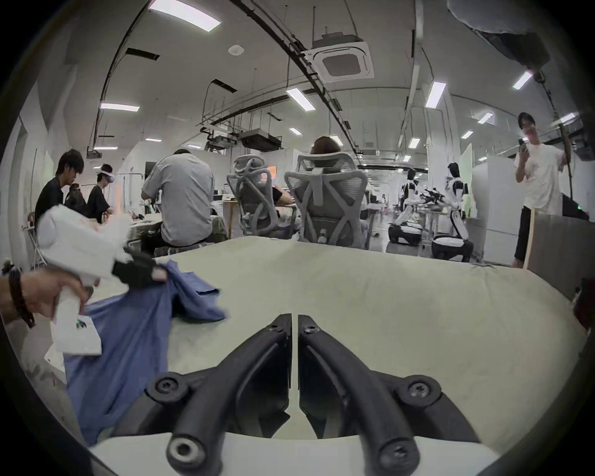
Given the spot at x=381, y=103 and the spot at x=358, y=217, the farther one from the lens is the spot at x=381, y=103.
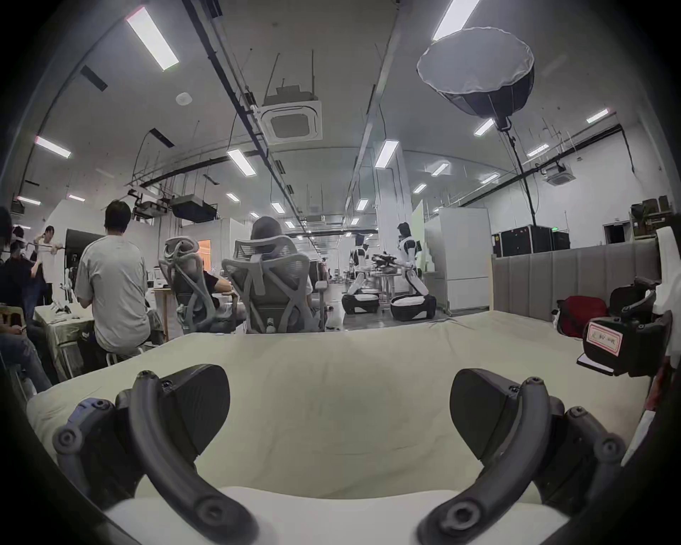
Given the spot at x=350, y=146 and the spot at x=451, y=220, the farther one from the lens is the spot at x=350, y=146.
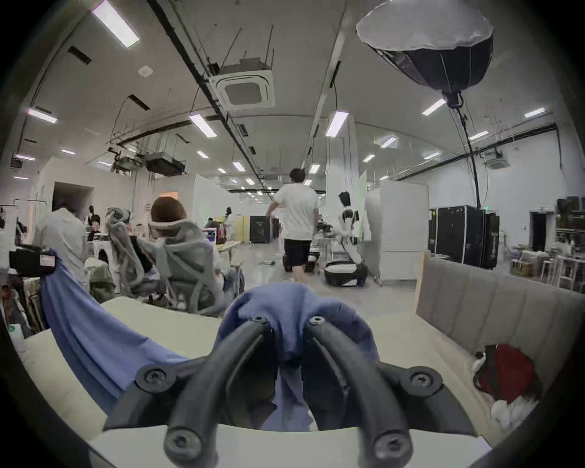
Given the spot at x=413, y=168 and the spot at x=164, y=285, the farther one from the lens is the spot at x=413, y=168.
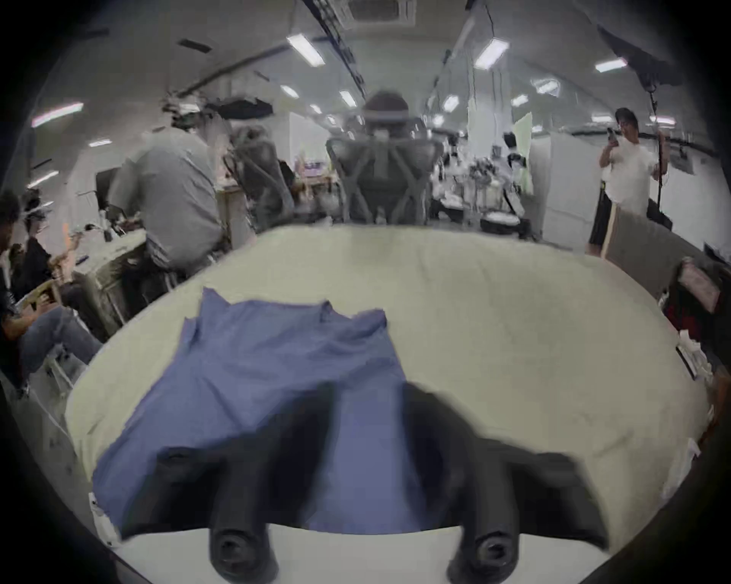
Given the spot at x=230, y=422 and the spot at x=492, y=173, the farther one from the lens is the spot at x=492, y=173.
